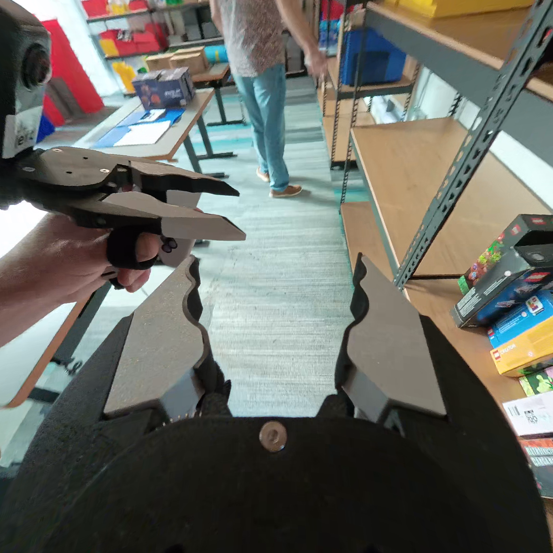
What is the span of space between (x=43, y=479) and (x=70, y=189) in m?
0.173

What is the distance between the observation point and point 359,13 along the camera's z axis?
1745 mm

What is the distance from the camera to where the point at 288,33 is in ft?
14.058

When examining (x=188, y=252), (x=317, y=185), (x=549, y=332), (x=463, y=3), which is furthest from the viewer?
(x=317, y=185)

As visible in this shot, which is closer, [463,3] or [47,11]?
[463,3]

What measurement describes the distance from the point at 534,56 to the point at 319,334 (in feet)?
4.052

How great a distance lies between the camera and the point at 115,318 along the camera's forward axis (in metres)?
1.578

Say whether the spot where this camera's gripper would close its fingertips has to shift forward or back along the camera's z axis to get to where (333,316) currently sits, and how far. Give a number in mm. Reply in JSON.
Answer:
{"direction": "forward", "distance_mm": 1276}

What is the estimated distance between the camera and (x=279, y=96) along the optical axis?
5.199 feet

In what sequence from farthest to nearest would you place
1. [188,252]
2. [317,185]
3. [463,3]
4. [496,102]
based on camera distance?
[317,185], [463,3], [496,102], [188,252]

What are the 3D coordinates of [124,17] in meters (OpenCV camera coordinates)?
(-2.615, -4.468, 4.001)

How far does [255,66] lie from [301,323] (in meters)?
1.602

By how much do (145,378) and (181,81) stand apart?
2.320 metres

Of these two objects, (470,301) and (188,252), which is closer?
(188,252)

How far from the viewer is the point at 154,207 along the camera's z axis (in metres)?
0.170

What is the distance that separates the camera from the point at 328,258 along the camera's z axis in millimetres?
1717

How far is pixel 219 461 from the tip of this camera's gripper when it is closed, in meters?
0.119

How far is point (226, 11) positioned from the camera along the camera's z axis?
4.218 feet

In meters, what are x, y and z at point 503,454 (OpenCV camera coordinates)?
(0.050, 0.039, 0.051)

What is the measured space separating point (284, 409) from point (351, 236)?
121.0 cm

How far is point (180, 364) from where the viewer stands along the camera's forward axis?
0.223ft

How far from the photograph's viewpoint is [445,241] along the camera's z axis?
834 mm

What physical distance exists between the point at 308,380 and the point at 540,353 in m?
0.922

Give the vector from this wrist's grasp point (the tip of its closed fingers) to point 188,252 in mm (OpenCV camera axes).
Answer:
(-76, -6, 47)

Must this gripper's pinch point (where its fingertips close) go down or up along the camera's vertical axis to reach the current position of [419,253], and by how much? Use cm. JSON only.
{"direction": "up", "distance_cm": 4.7}

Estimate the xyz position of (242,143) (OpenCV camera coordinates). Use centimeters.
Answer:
(-44.4, -176.0, 307.3)

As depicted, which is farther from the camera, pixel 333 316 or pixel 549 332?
pixel 333 316
